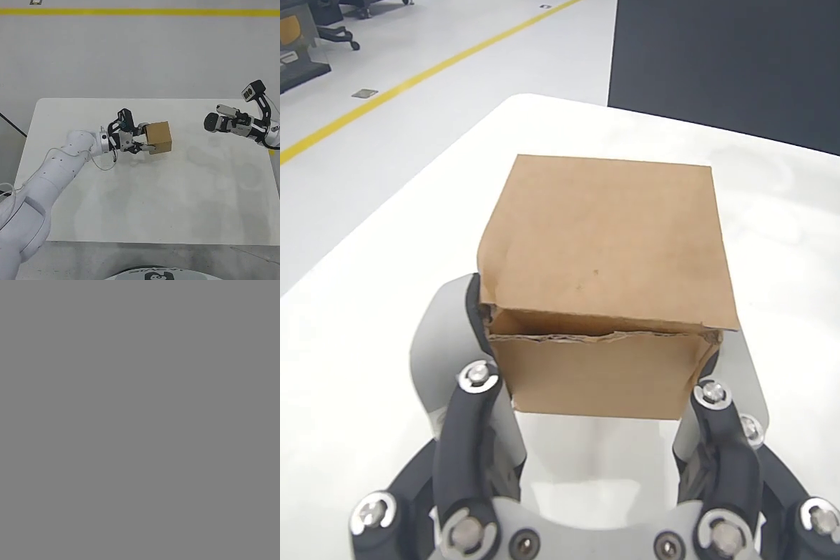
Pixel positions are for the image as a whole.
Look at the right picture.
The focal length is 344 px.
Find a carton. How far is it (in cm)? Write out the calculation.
Location: (609, 249)
Opposite edges: (480, 281), (733, 293)
Apparent span = √((733 - 480)² + (293 - 281)²) = 253 px
Real span ≈ 7.5 cm
Depth = focal length × real span / apparent span = 344 × 7.5 / 253 = 10.2 cm
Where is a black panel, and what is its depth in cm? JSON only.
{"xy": [757, 33], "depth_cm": 79.1}
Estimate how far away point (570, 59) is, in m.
2.576
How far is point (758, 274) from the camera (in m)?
0.310
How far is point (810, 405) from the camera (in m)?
0.234
